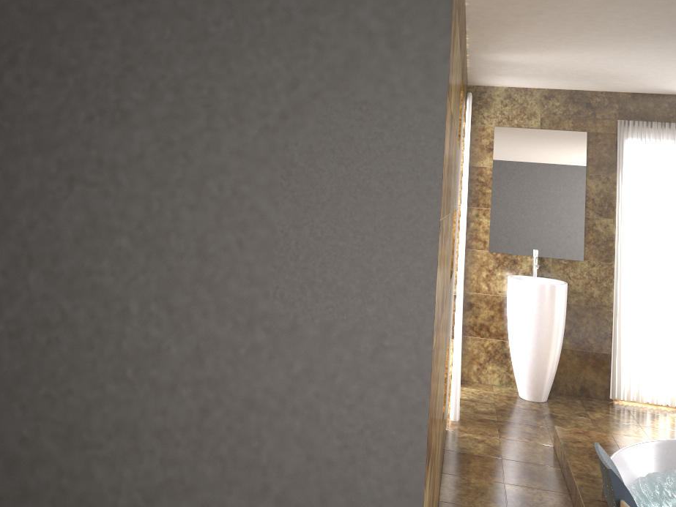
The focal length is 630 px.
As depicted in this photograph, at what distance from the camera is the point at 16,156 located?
206cm

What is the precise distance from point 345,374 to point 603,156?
4179 millimetres

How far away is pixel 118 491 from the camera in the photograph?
6.75 ft

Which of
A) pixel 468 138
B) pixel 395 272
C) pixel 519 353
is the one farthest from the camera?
pixel 519 353

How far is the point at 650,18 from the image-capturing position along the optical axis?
10.1ft

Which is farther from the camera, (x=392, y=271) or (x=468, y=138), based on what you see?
(x=468, y=138)

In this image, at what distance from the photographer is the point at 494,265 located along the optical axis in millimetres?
5518

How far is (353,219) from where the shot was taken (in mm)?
1853

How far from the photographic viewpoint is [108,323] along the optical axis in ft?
6.67

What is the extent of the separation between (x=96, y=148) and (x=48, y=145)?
170mm

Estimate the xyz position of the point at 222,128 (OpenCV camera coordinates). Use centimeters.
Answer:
(-36, -38, 191)

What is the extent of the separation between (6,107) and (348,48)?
116 cm

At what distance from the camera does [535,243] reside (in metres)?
5.43

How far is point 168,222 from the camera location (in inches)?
77.6

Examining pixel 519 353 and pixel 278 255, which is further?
pixel 519 353

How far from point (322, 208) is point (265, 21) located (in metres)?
0.60

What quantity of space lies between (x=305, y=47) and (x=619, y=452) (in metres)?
3.01

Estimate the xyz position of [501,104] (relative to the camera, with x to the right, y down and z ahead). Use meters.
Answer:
(1.43, -1.27, 5.38)

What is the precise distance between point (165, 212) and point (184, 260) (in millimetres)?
157

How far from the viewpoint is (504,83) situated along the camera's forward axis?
5191mm

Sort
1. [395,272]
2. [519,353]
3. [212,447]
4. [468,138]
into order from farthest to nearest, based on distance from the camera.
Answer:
[519,353]
[468,138]
[212,447]
[395,272]

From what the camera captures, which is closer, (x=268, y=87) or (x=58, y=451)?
(x=268, y=87)

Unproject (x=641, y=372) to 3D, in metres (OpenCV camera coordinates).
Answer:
(2.39, 0.91, 5.31)
